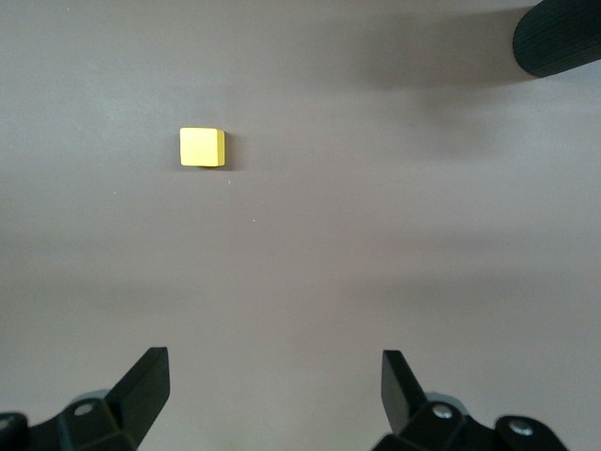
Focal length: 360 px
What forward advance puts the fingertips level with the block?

Around 32.7 cm

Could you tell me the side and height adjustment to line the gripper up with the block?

Left 11.8 cm; up 12.9 cm

